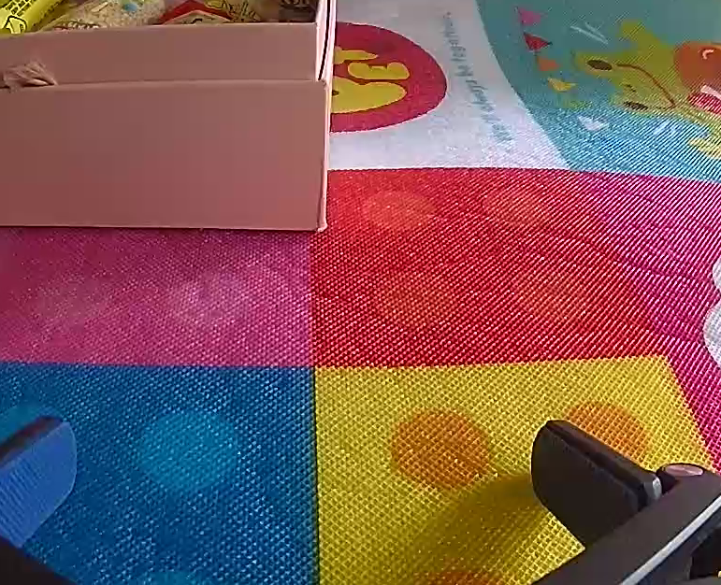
- Depth to the pink cardboard box @ (70, 145), please.
1) 184 mm
2) 364 mm
3) 721 mm
4) 1427 mm
- 1)
- Depth to the cartoon play mat @ (481, 284), please.
1) 104 mm
2) 210 mm
3) 148 mm
4) 300 mm
- 2)
- Depth to the spot at (91, 427), please.
1) 155 mm
2) 82 mm
- 1)
- Depth to the spot at (268, 403), please.
1) 277 mm
2) 107 mm
3) 172 mm
4) 67 mm
- 3)
- Depth to the spot at (358, 367), please.
1) 182 mm
2) 92 mm
3) 46 mm
4) 23 mm
- 1)
- Depth to the spot at (473, 16), please.
1) 732 mm
2) 1463 mm
3) 366 mm
4) 2927 mm
- 3)
- Which one is deeper in the image, the spot at (594, 125) or the spot at (21, 473)?
1) the spot at (21, 473)
2) the spot at (594, 125)
- 2)
